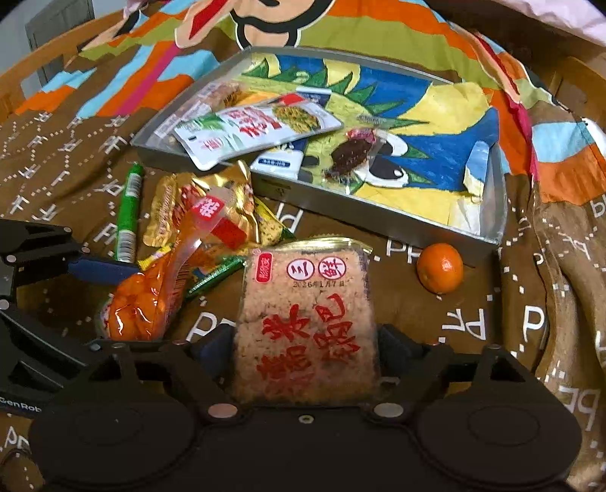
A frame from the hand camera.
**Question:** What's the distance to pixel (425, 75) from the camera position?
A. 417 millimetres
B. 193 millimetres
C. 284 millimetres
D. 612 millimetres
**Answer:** C

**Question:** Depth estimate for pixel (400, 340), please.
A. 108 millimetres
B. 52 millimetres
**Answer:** A

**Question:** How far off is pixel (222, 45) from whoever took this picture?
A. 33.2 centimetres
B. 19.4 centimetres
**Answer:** A

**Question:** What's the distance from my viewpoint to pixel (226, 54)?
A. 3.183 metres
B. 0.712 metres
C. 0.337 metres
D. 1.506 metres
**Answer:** C

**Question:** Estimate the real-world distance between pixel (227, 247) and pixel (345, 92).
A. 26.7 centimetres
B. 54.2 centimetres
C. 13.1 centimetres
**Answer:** A

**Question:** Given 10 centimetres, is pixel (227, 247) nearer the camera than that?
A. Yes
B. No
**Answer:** B

